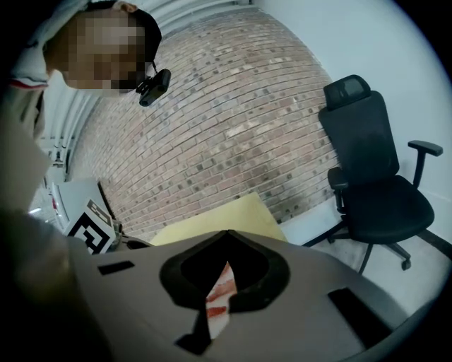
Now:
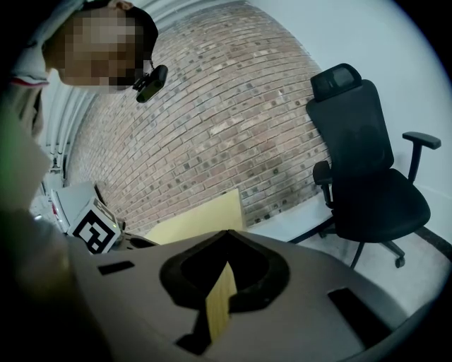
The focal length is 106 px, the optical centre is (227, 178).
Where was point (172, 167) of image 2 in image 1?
[184, 168]
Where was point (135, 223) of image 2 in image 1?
[139, 224]
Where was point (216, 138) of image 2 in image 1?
[232, 141]
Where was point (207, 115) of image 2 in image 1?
[224, 117]
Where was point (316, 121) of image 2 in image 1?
[328, 128]
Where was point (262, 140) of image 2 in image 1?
[277, 145]
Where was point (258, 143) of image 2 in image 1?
[273, 147]
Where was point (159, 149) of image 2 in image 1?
[172, 148]
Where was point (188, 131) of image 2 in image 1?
[204, 131]
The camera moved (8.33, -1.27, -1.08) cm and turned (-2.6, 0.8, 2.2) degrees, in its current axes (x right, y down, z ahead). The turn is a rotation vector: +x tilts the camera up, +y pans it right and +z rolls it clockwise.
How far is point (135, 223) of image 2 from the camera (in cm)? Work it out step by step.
Same point in image 1: (139, 224)
Lens distortion: too large to triangulate
Depth ~ 89.3 cm
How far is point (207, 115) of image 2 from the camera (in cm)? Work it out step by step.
Same point in image 1: (224, 117)
Lens distortion: too large to triangulate
Depth ~ 62.5 cm
